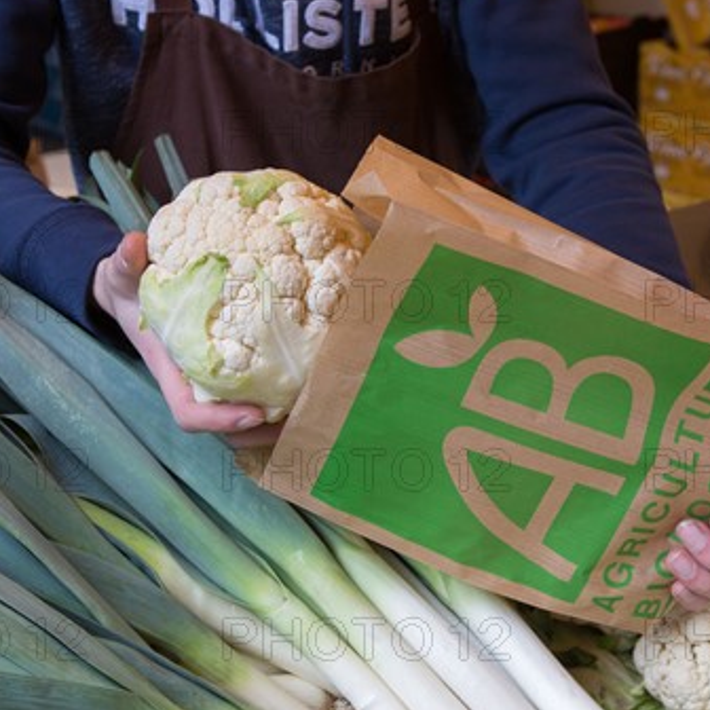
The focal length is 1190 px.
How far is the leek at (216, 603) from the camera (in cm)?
92.6
